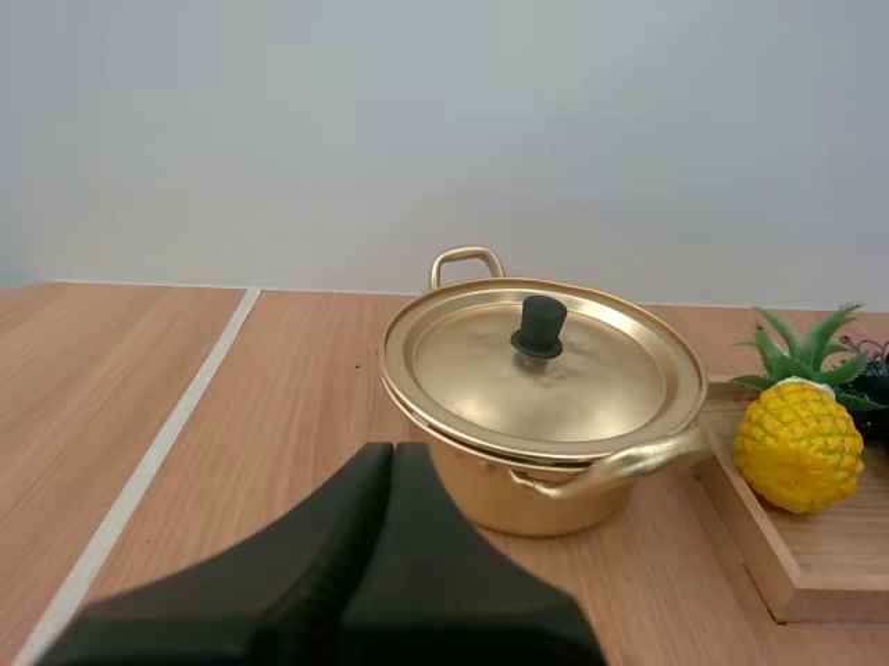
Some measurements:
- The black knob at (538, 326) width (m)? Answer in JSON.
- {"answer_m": 0.02}
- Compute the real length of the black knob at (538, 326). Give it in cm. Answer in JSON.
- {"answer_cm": 3}
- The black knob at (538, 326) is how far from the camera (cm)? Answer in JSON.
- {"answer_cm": 27}
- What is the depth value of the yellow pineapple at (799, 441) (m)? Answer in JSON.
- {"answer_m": 0.26}
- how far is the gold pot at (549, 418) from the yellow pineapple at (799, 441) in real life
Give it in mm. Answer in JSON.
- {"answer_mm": 125}
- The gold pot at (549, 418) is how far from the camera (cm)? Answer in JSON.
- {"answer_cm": 24}
